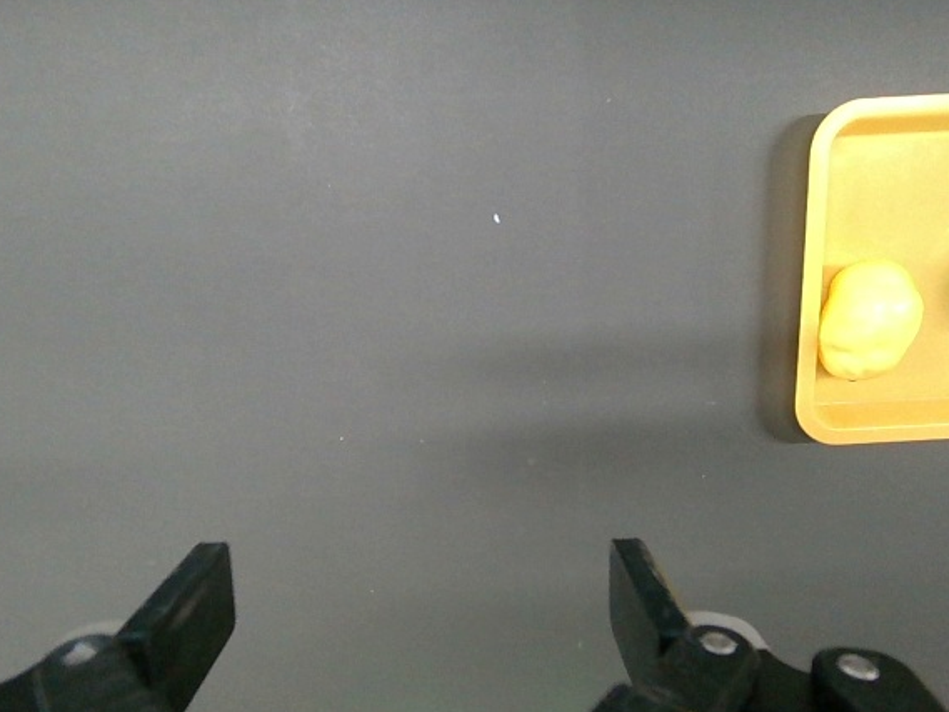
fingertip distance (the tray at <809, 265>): 43 centimetres
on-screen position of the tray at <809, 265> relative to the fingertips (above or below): above
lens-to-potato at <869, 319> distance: 47 centimetres
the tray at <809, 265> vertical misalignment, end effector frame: up: 9 centimetres
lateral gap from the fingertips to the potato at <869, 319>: right: 30 centimetres
